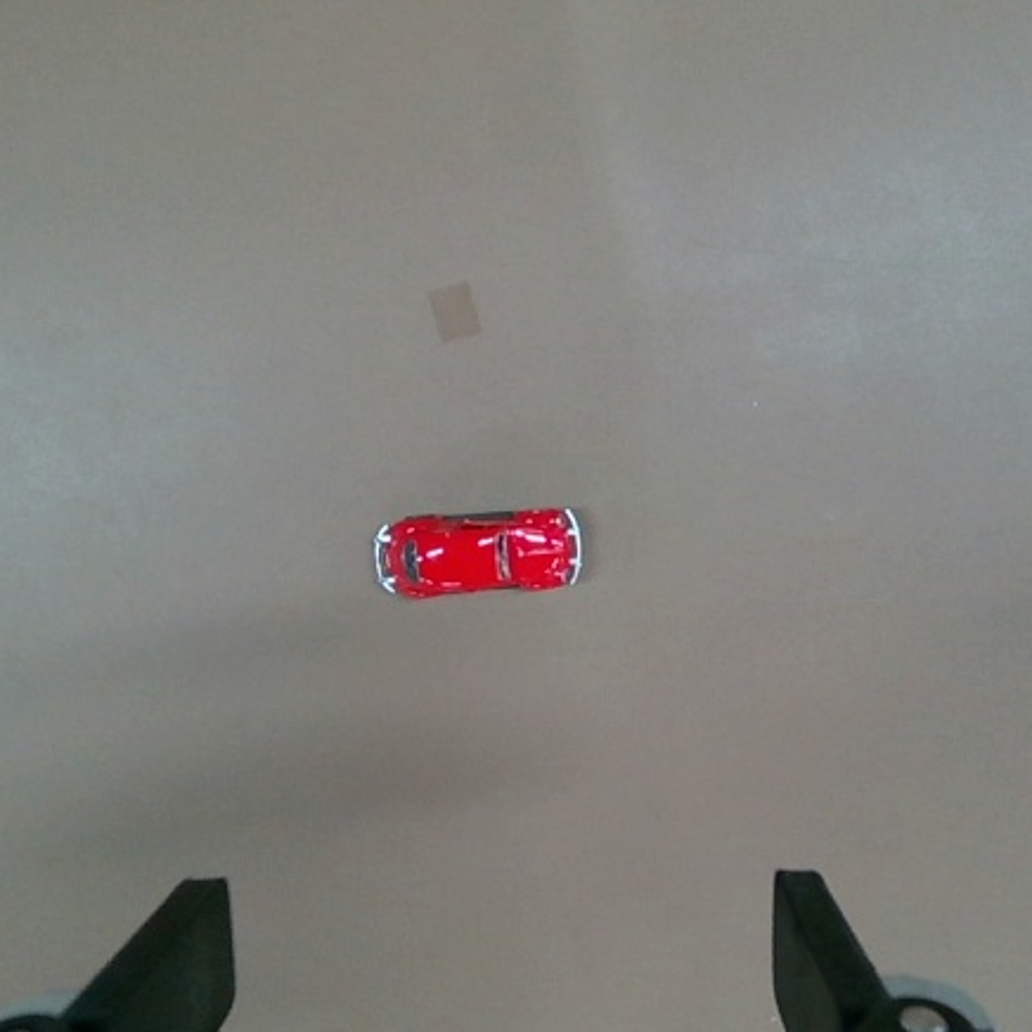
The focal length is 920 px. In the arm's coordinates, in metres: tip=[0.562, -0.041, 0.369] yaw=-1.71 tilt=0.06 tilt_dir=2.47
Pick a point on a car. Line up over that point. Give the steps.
Car: pixel (429, 557)
Going straight down, the gripper lands at: (566, 569)
Error right in the image: about -0.076 m
Error up in the image: about 0.010 m
Image right, in the arm's axes = (cos(yaw), sin(yaw)) = (cos(-1.71), sin(-1.71)) = (-0.139, -0.990)
Image up, in the arm's axes = (-sin(yaw), cos(yaw)) = (0.990, -0.139)
Move = error right * image right + error up * image up = -0.076 * (-0.139, -0.990) + 0.010 * (0.990, -0.139) = (0.020, 0.074) m
Target = tip + move = (0.562, -0.041) + (0.020, 0.074) = (0.582, 0.033) m
Length of the move = sqrt(0.020^2 + 0.074^2) = 0.077 m
Lined up already (within 0.02 m)? 0.077 >= 0.02, so no
